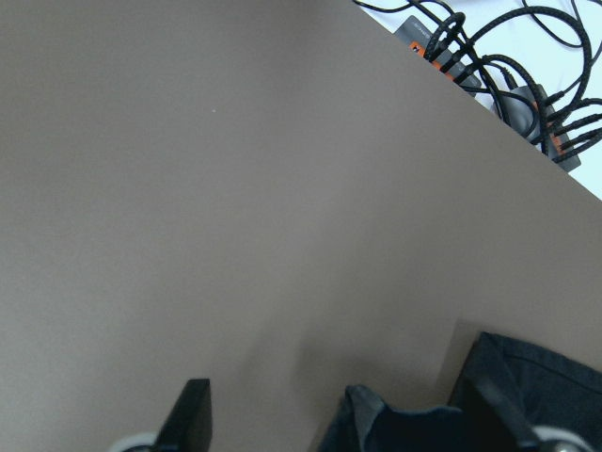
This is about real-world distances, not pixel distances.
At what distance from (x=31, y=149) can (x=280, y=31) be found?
158 mm

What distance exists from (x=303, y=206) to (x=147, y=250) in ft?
0.290

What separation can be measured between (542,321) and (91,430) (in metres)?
0.266

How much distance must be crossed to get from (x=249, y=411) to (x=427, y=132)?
0.208 metres

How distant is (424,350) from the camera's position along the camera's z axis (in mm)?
249

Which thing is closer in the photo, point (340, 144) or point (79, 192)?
point (79, 192)

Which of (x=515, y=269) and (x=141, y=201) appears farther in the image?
(x=515, y=269)

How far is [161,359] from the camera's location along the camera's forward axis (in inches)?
8.03

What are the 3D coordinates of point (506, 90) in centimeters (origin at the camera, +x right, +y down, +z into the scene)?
(18.9, -12.7, 40.3)

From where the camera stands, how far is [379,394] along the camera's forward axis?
0.777ft

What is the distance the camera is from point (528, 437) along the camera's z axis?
10.6 centimetres

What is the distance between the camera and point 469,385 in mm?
133

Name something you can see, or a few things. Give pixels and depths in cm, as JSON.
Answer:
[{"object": "garment", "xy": [537, 387], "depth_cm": 27.6}]

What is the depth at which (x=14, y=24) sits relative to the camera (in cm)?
21.9

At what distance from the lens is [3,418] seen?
7.07 inches

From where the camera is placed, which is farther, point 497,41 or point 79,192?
point 497,41

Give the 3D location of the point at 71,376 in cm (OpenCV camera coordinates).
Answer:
(-10.1, 6.5, 19.1)

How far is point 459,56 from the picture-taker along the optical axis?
0.354 meters
